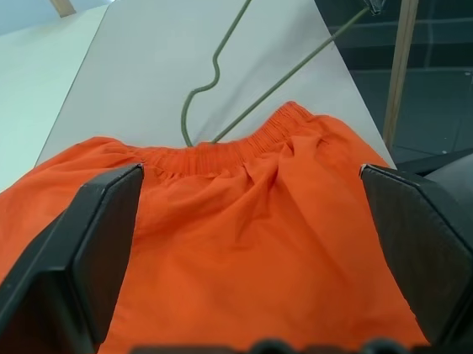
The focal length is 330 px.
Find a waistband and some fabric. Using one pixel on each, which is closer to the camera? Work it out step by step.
Waistband: at (207, 158), depth ≈ 29.3 cm
Fabric: at (256, 246), depth ≈ 23.5 cm
Compare the depths: 23.5 < 29.3
Answer: fabric
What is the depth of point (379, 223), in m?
0.094
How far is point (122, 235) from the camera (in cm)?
8.4
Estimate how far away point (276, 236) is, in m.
0.234
